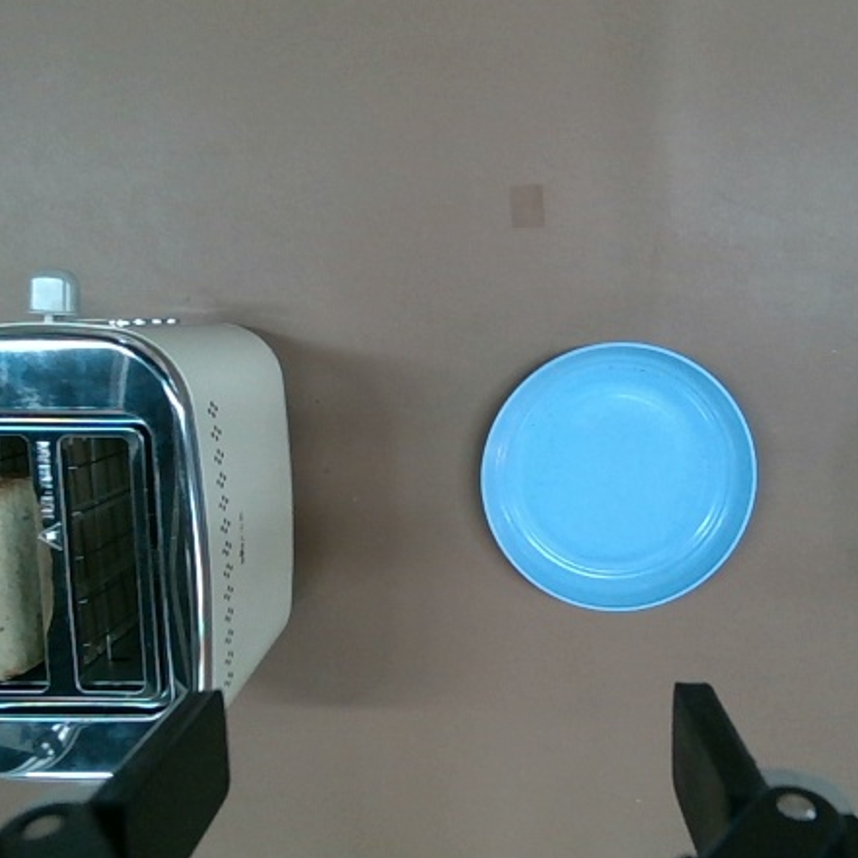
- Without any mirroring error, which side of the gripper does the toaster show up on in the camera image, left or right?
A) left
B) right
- A
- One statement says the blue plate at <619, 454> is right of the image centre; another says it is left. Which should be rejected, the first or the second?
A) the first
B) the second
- B
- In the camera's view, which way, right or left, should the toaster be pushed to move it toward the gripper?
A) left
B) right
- B
